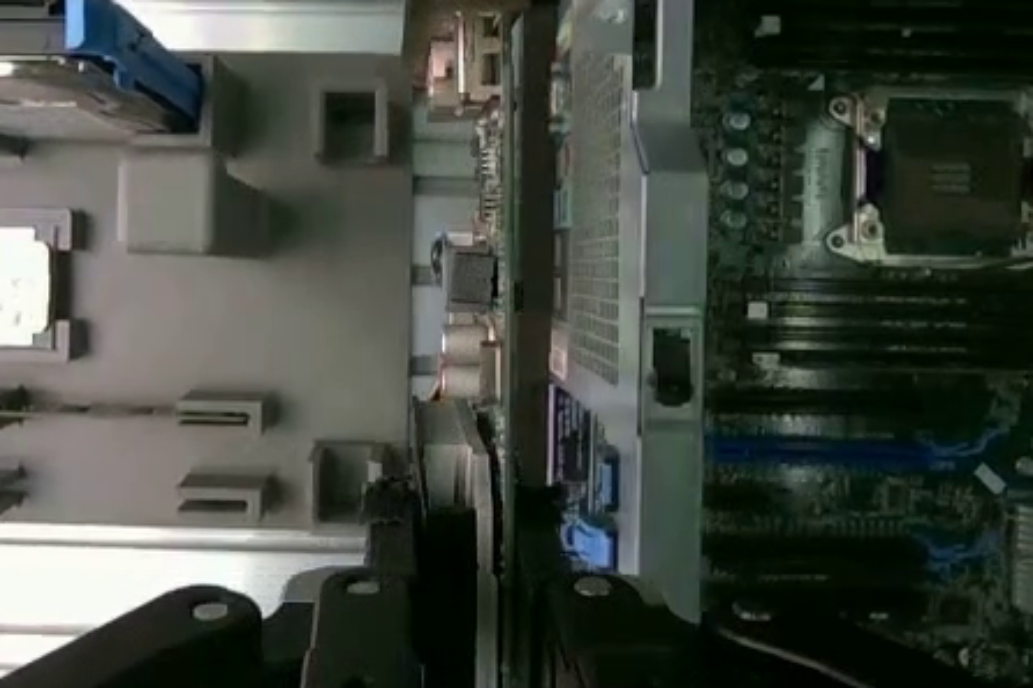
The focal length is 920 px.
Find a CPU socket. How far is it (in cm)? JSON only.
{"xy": [950, 165], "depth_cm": 37.8}
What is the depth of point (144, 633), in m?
0.095
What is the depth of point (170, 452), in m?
0.395
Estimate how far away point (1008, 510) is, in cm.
37.7
